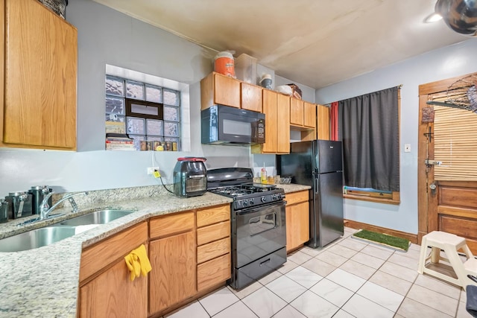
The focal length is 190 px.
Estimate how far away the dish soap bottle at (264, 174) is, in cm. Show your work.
Endpoints: (263, 166), (264, 183)
Real size ≈ 26.4 cm
Size in the image = √((264 − 263)² + (183 − 166)²) = 17 px
Distance = focal length × real size / size in the image = 190 × 26.4 / 17 = 295.1 cm
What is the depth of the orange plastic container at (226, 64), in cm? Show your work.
Endpoints: (226, 51), (226, 75)
Real size ≈ 30.1 cm
Size in the image = 75 − 51 = 24 px
Distance = focal length × real size / size in the image = 190 × 30.1 / 24 = 238.3 cm
